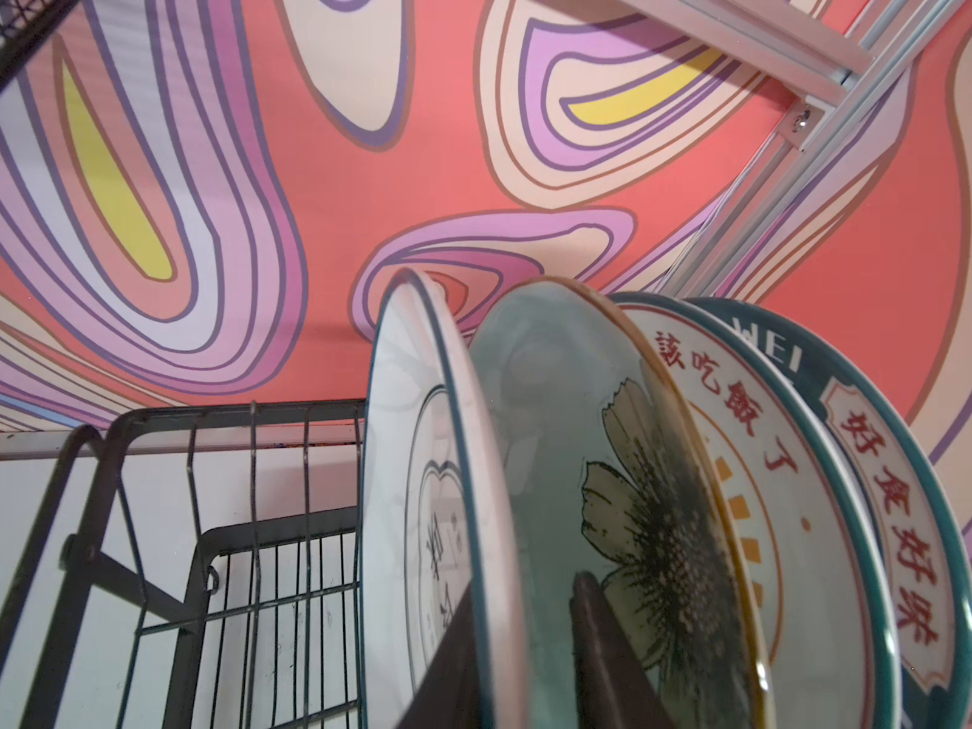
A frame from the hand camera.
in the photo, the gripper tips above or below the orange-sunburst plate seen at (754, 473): below
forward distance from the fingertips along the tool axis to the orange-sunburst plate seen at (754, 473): 4 centimeters
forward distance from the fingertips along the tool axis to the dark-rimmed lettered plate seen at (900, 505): 3 centimeters
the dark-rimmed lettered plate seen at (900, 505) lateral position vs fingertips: right by 11 centimeters
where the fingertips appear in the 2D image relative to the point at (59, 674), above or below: above
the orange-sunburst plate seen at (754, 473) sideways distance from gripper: right by 7 centimeters
